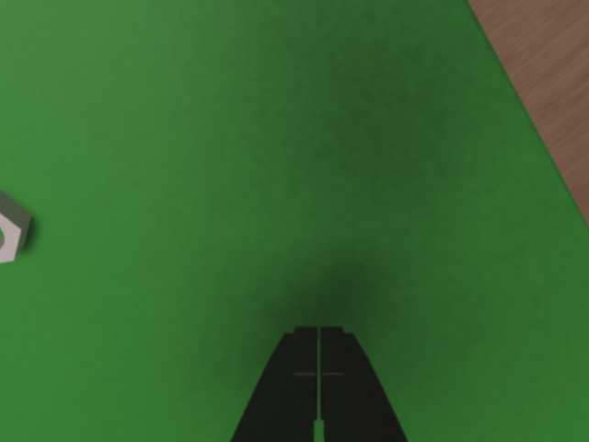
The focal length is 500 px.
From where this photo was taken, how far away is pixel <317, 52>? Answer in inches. 5.8 in
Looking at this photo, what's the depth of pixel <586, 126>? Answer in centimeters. 110.0 cm
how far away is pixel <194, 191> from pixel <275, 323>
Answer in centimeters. 6.3 cm
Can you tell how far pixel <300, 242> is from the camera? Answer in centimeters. 17.8 cm
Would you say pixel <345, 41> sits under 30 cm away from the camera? yes
